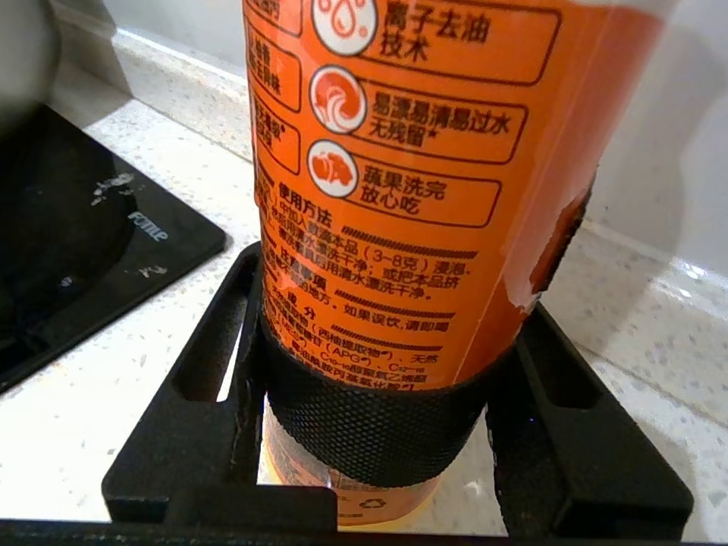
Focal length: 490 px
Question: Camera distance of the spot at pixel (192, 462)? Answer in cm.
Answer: 6 cm

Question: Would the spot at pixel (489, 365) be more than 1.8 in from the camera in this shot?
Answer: Yes

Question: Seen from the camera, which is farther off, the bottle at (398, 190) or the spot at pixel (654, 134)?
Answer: The spot at pixel (654, 134)

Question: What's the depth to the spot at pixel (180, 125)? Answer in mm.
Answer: 342 mm

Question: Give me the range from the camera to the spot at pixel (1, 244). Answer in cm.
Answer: 24 cm

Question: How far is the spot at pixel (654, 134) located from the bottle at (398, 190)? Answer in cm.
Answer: 14 cm

